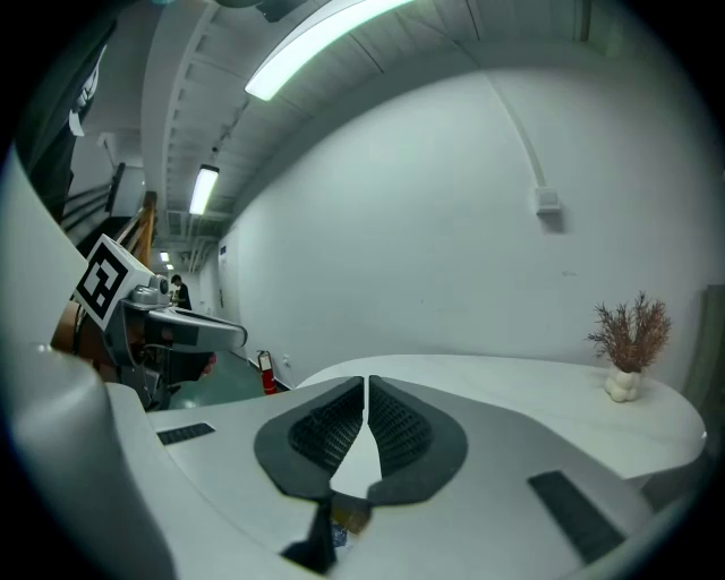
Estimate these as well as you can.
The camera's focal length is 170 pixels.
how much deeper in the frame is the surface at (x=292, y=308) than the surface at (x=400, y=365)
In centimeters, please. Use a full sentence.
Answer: The surface at (x=292, y=308) is farther from the camera than the surface at (x=400, y=365) by 72.2cm.
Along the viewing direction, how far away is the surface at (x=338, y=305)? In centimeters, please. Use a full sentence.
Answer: From the look of it, the surface at (x=338, y=305) is 104.3cm from the camera.
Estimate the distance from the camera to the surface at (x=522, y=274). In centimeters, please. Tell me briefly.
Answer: The camera is separated from the surface at (x=522, y=274) by 51.1cm.
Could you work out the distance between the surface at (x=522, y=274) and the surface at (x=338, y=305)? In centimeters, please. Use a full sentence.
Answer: The segment joining the surface at (x=522, y=274) and the surface at (x=338, y=305) has a length of 93.9cm.
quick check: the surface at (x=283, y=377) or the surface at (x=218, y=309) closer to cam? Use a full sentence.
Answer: In the depth comparison of the surface at (x=283, y=377) and the surface at (x=218, y=309), the closer one is the surface at (x=283, y=377).
